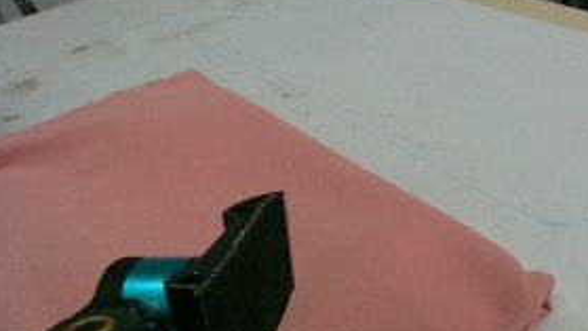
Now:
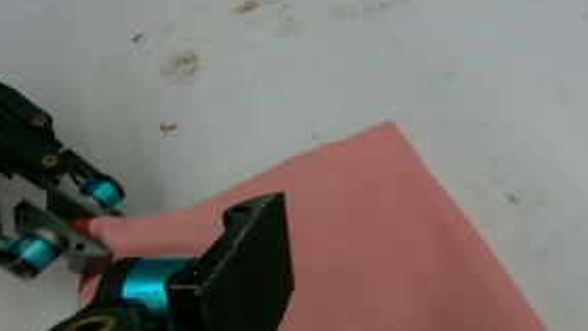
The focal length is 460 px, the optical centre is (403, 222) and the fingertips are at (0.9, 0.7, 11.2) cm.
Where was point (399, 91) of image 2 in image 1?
[203, 65]
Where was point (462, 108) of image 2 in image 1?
[248, 65]
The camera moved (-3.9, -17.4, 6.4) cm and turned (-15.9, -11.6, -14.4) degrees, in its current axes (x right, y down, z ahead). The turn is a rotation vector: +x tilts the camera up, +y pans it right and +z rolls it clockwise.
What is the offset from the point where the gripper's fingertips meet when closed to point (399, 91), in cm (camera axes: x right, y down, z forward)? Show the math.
In image 1: (203, 65)
Lens distortion: small
Without the rotation = (203, 65) rotated by (15.9, 11.6, 14.4) degrees = (349, -121)
Parallax in y = -121 - 91 = -212 px
Pixels from centre = -121 - 222 = -343 px
Depth = (focal length * move down - pixels from centre * move ahead) / parallax = (460 * (-17.4) - (-343) * 6.4) / (-212) = (-8004 - (-2195.2)) / (-212) = -5808.8 / (-212) = 27.4 cm
Right of the camera = (x - centre x) * depth / focal length = (399 - 403) * 27.4 / 460 = -0.2 cm
Down from the camera = (y - centre y) * depth / focal length = (91 - 222) * 27.4 / 460 = -7.8 cm
Offset = (right, down, depth) - fingertips = (-0.2, -7.8, 27.4) - (0.9, 0.7, 11.2) = (-1.1, -8.5, 16.2) cm
Between the fingers? no
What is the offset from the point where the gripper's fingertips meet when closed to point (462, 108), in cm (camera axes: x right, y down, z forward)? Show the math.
In image 1: (248, 65)
Lens distortion: small
Without the rotation = (248, 65) rotated by (15.9, 11.6, 14.4) degrees = (395, -113)
Parallax in y = -113 - 108 = -221 px
Pixels from centre = -113 - 222 = -335 px
Depth = (focal length * move down - pixels from centre * move ahead) / parallax = (460 * (-17.4) - (-335) * 6.4) / (-221) = (-8004 - (-2144)) / (-221) = -5860 / (-221) = 26.5 cm
Right of the camera = (x - centre x) * depth / focal length = (462 - 403) * 26.5 / 460 = 3.4 cm
Down from the camera = (y - centre y) * depth / focal length = (108 - 222) * 26.5 / 460 = -6.6 cm
Offset = (right, down, depth) - fingertips = (3.4, -6.6, 26.5) - (0.9, 0.7, 11.2) = (2.5, -7.3, 15.3) cm
Between the fingers? no
